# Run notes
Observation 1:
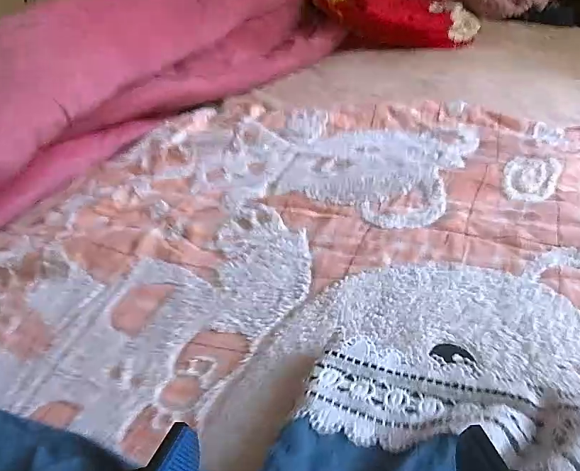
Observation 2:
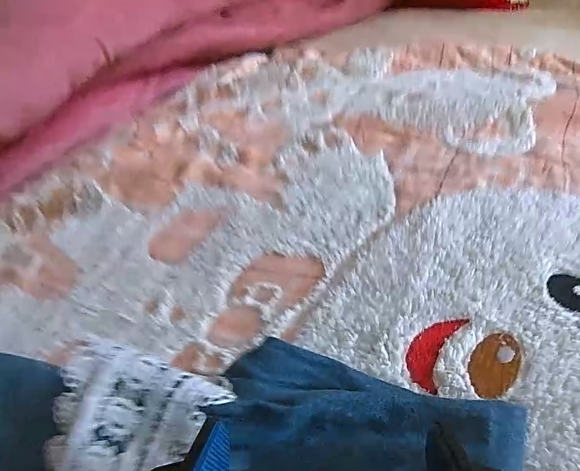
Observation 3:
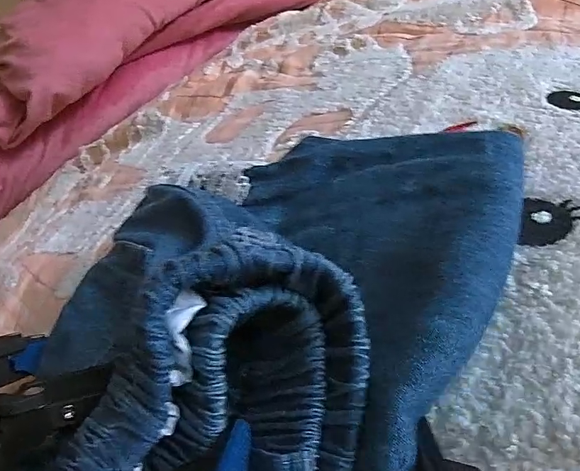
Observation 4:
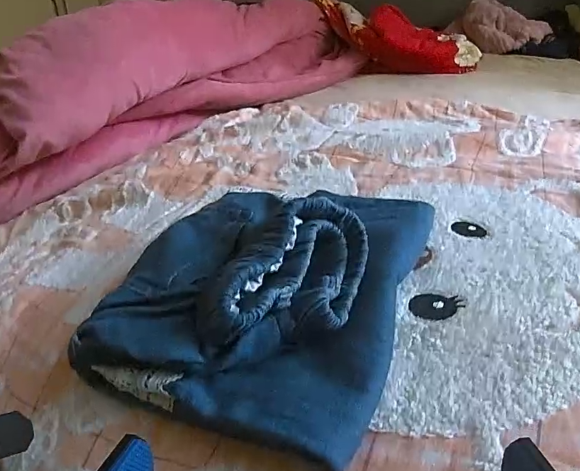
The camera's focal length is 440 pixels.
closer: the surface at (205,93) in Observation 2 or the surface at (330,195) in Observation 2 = the surface at (330,195) in Observation 2
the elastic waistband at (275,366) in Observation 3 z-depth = 0.104 m
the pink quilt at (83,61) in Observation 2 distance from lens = 0.472 m
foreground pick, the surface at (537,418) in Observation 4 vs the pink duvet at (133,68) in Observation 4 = the surface at (537,418) in Observation 4
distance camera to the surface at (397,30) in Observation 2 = 0.701 m
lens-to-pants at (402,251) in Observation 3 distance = 0.132 m
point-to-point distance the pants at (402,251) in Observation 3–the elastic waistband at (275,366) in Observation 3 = 0.055 m
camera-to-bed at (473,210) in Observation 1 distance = 0.358 m
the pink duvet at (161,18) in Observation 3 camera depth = 0.569 m
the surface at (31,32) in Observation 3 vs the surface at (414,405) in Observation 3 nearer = the surface at (414,405) in Observation 3
